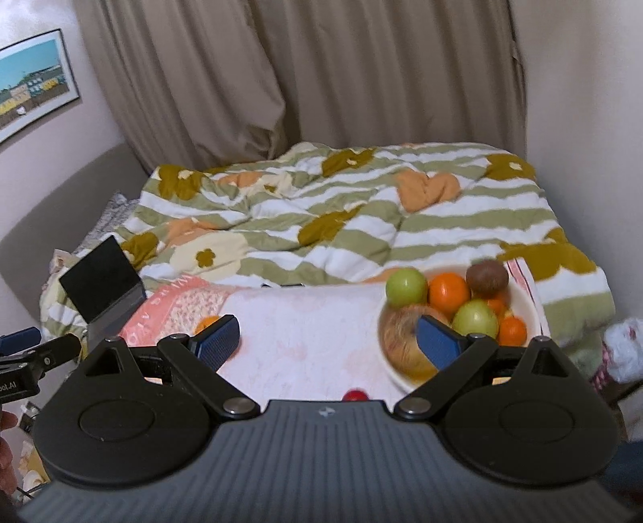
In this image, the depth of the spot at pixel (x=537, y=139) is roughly 94.7 centimeters.
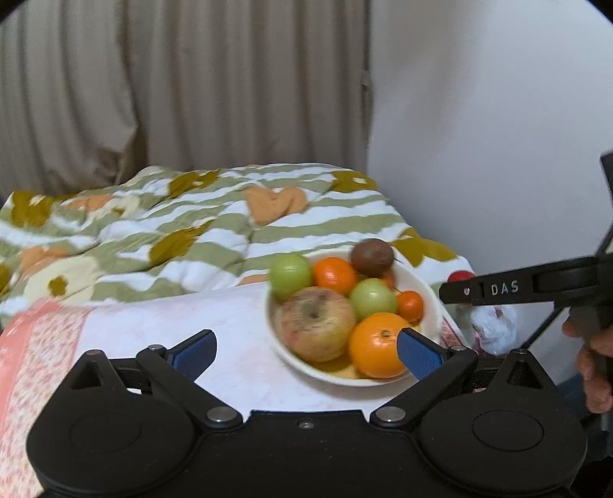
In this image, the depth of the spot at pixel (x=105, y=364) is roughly 7.7 centimeters.
